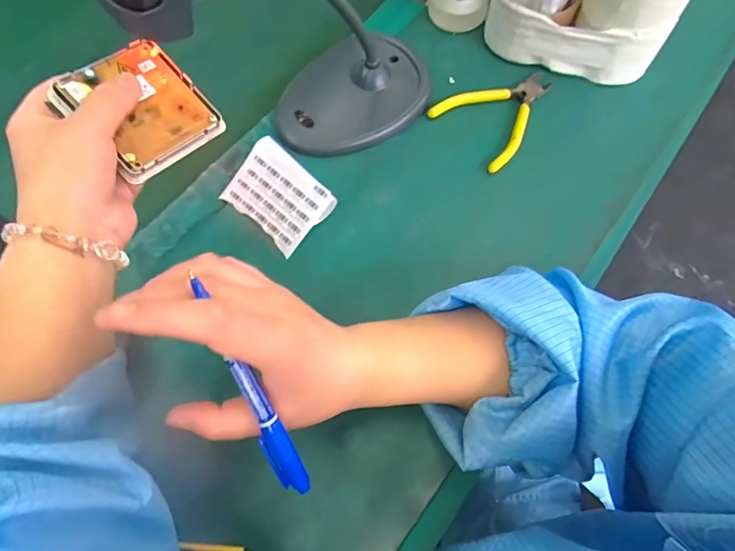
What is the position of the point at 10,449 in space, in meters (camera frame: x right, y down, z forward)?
(-0.150, 0.073, 0.190)

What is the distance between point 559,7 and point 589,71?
0.069 m

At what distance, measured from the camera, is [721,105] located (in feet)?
1.748

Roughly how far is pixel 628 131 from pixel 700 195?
0.589 feet

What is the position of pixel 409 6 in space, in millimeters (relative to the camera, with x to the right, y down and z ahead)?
(48, -307, 516)

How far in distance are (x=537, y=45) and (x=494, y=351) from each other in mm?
330

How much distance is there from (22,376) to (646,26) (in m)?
0.524

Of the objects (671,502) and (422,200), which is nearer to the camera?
(671,502)

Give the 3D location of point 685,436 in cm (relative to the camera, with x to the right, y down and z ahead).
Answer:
(17.5, 8.9, 25.0)

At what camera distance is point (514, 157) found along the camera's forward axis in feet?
1.378

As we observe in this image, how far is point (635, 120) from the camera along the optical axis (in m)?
0.439

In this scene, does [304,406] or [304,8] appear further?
[304,8]

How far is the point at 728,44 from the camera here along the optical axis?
0.490 m

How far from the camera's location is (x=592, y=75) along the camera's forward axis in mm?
450

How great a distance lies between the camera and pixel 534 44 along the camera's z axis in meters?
0.450

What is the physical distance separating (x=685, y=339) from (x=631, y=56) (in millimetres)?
298

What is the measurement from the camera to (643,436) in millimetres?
269

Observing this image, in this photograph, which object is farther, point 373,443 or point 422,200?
point 422,200

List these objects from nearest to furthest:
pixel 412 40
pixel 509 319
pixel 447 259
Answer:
pixel 509 319 < pixel 447 259 < pixel 412 40

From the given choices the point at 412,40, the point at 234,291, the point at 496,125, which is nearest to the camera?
the point at 234,291

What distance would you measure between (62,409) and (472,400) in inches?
8.84

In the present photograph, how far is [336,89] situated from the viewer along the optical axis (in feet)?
1.493

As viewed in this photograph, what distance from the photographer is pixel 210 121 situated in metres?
0.313
